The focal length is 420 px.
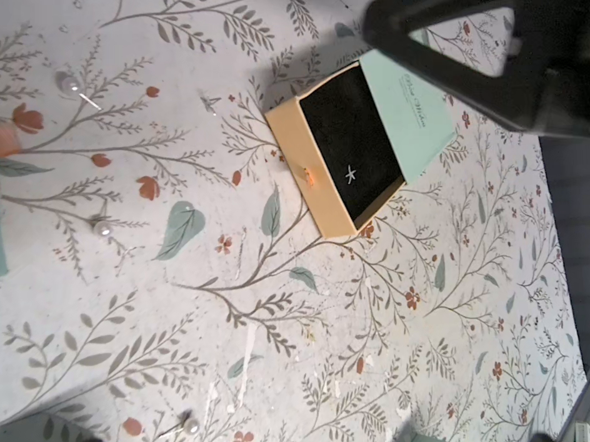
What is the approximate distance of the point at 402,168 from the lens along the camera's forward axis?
0.290m

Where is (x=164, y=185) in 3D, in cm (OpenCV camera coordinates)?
(-6.6, -1.7, 21.7)

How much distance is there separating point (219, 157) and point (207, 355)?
10.1cm

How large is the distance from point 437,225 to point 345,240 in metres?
0.127

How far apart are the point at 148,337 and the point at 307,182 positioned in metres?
0.125

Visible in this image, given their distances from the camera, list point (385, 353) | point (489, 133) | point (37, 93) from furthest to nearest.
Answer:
point (489, 133)
point (385, 353)
point (37, 93)

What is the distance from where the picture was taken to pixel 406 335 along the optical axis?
0.336m

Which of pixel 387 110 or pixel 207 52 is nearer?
pixel 207 52

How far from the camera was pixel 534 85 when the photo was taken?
12.9 centimetres

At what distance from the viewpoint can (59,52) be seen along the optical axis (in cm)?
19.2

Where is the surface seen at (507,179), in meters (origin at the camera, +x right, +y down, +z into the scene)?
(0.256, -0.046, 0.495)

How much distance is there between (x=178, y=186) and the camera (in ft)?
0.727

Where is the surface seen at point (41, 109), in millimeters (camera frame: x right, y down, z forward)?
(-108, -45, 185)

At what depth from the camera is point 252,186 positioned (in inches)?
9.94

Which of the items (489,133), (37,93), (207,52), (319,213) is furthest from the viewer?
(489,133)

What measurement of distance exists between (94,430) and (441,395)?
280mm

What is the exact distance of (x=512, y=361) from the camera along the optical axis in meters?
0.453

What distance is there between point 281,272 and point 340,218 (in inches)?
1.91

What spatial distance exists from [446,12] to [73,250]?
0.180 meters

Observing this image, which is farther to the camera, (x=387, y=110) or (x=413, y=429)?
(x=413, y=429)

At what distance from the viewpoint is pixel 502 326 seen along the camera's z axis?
44.5 centimetres

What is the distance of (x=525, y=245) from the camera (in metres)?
0.508

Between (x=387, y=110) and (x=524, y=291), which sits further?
(x=524, y=291)
